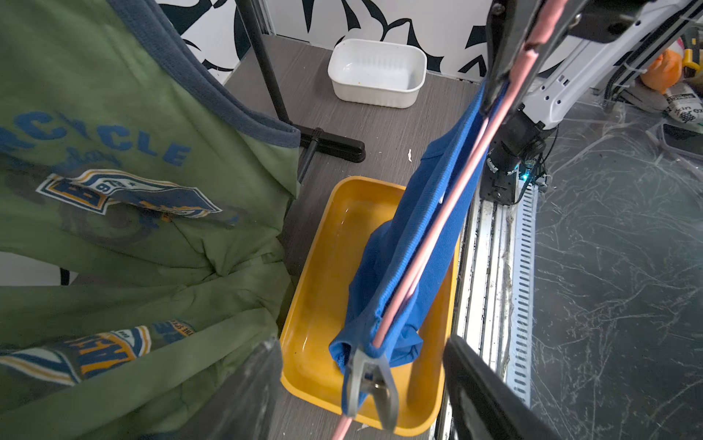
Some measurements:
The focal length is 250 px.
Seen from the wrist camera, the yellow tray located at (x=364, y=199) is offset from the fingertips by 14 mm right.
Looking down the gripper's axis, the fingertips are behind the yellow tray located at (x=364, y=199) by 418 mm.
